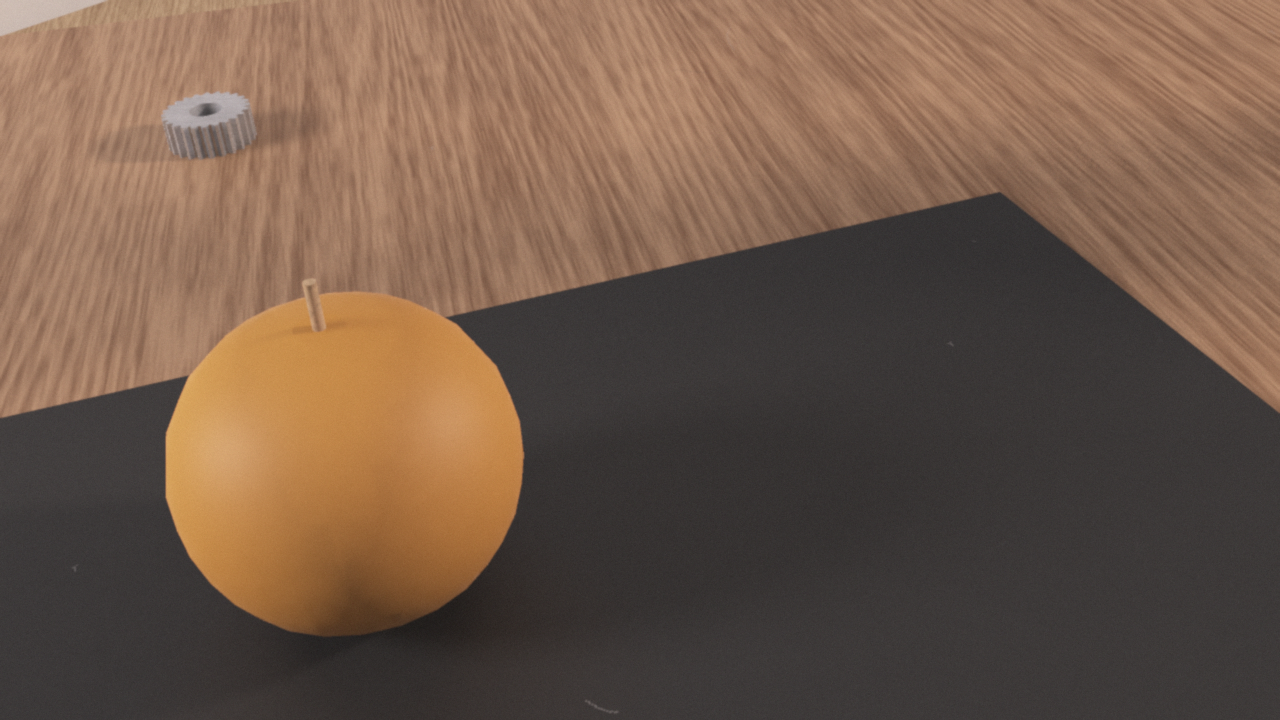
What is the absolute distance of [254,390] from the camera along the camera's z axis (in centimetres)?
24.1

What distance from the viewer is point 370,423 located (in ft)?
0.78

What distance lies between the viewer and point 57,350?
0.37 metres

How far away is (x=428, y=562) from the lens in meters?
0.25

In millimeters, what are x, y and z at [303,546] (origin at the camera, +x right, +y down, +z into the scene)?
(-60, 33, 237)

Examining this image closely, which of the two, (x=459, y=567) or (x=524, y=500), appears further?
(x=524, y=500)

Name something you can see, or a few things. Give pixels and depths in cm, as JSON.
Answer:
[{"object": "gear", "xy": [209, 125], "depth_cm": 45.5}]

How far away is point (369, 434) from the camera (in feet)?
0.78

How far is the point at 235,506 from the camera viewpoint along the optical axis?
0.24 metres

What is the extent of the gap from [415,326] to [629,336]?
11.0 cm

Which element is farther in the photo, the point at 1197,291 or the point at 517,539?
the point at 1197,291

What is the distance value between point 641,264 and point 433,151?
10.7 cm

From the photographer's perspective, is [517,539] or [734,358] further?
[734,358]

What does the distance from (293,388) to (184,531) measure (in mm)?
37

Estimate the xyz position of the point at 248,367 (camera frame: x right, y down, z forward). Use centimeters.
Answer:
(-7.2, 0.1, 24.4)

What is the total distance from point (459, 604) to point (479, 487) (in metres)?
0.04

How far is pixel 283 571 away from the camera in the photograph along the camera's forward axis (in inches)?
9.41

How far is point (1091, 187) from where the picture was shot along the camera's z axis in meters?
0.41
